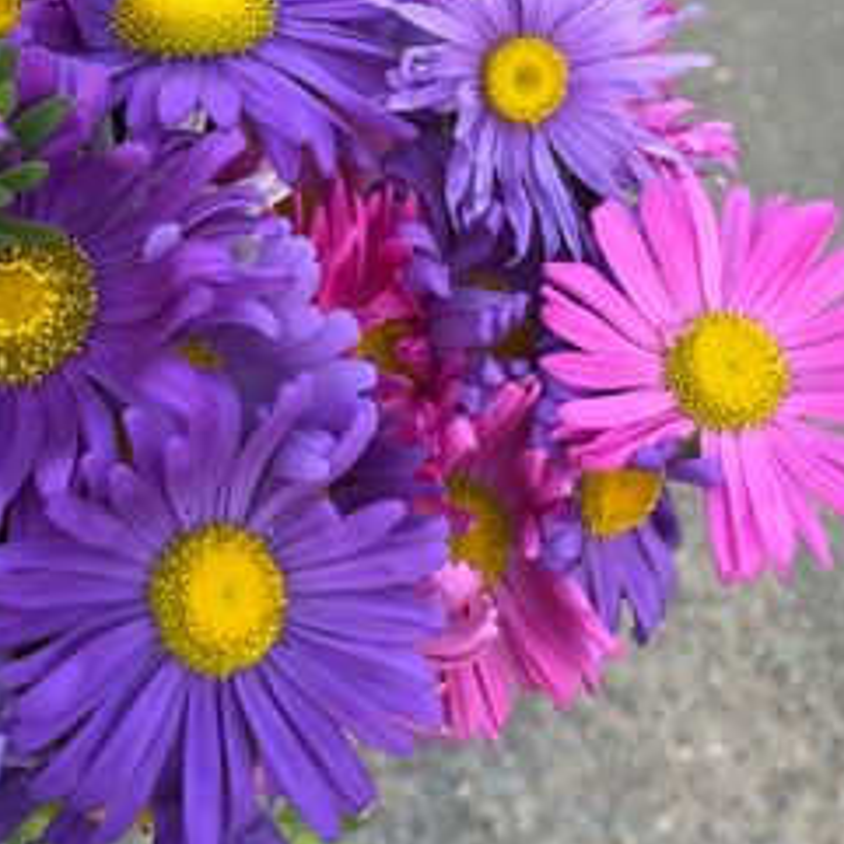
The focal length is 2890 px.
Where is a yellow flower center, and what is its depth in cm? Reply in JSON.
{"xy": [194, 8], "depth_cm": 50.8}
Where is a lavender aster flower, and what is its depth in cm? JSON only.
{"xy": [211, 635], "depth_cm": 47.4}
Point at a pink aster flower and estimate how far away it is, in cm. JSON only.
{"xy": [509, 579], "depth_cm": 52.7}
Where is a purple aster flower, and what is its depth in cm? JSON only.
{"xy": [5, 330], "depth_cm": 47.2}
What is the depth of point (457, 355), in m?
0.507
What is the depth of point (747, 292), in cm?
51.4
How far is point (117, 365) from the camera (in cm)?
47.6
